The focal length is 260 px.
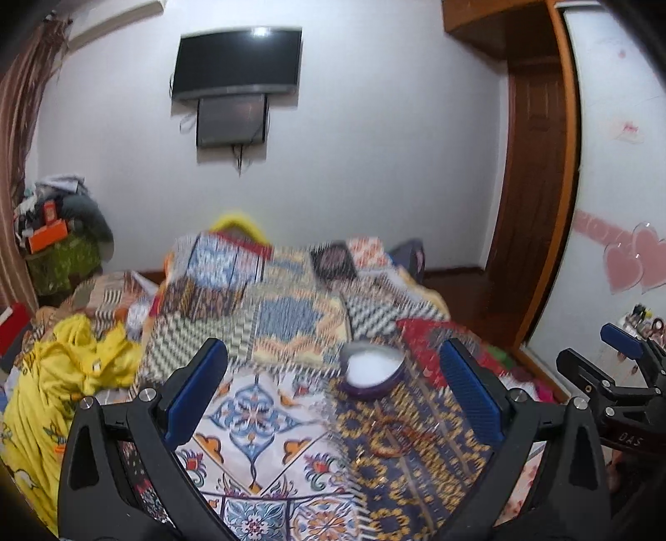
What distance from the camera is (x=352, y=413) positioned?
291 mm

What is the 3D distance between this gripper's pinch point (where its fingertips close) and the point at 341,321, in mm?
346

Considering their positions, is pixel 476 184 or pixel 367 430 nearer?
pixel 367 430

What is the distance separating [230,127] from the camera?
1140 millimetres

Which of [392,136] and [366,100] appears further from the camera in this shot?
[392,136]

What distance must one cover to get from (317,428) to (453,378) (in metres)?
0.22

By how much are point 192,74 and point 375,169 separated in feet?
4.17

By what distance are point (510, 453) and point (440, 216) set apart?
196.4cm

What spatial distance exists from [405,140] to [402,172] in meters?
0.22

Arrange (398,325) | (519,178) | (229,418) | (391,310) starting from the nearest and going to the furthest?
1. (229,418)
2. (398,325)
3. (391,310)
4. (519,178)

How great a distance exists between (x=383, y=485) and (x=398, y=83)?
184.0cm

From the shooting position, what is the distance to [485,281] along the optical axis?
6.491 ft

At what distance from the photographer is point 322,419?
10.89 inches

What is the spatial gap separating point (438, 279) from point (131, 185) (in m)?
2.37

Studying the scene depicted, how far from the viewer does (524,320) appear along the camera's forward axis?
1.03m

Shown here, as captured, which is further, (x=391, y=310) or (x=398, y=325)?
(x=391, y=310)

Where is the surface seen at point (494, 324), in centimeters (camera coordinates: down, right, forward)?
(38.8, 110.4, 147.7)

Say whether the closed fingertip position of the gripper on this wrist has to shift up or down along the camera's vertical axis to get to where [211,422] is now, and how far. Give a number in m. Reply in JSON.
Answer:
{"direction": "down", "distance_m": 0.134}

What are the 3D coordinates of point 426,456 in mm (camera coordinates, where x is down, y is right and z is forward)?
(212, 105, 216)

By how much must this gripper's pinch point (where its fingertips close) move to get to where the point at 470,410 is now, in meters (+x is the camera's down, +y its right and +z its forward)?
(0.019, 0.052, -0.055)

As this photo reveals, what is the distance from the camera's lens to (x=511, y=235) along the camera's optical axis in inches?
67.37

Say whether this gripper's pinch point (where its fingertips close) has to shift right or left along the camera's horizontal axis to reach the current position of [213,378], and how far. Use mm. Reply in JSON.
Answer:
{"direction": "left", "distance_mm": 50}

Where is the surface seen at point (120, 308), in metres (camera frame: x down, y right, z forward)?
(0.144, -0.768, 0.680)

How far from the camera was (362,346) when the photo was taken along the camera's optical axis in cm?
39.1

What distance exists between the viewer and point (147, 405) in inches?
2.24

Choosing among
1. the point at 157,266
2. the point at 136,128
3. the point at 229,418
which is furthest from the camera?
the point at 157,266

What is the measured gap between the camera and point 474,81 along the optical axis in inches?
54.09
